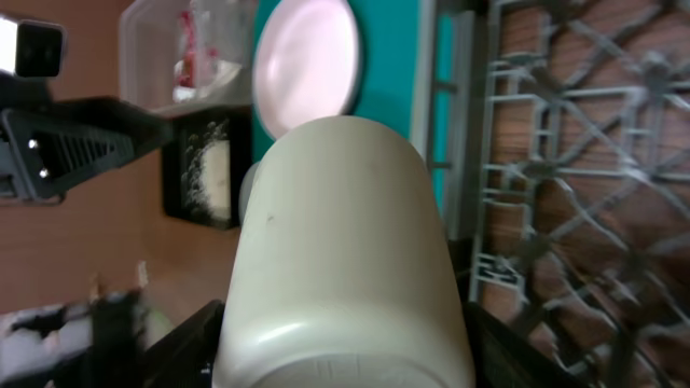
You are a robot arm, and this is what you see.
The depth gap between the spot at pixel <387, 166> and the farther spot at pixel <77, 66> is 65 cm.
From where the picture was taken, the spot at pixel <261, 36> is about 48 cm away.
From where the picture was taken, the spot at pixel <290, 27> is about 44 cm away.
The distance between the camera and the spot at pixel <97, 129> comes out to 25 cm.
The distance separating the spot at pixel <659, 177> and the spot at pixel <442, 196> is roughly 13 cm.
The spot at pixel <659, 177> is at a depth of 21 cm.
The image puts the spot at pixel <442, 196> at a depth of 26 cm.
